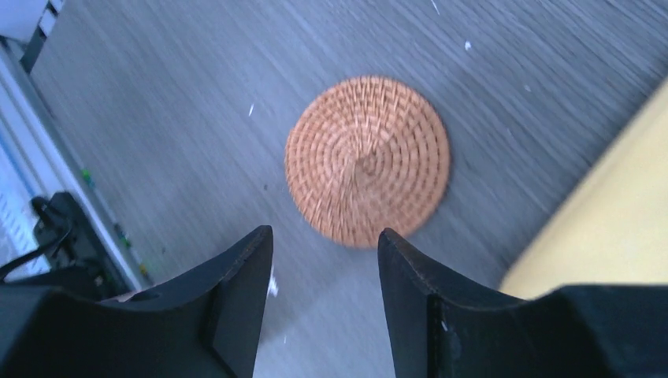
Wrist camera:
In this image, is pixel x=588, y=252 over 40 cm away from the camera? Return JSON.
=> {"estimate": false}
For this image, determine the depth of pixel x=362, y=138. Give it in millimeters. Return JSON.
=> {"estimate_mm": 195}
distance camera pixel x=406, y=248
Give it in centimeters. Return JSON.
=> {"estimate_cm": 11.4}
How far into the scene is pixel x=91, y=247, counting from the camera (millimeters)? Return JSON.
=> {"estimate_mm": 302}
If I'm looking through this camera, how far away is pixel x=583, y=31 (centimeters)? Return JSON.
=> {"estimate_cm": 15.3}
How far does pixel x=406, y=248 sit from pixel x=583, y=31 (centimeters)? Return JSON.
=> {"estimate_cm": 13.4}
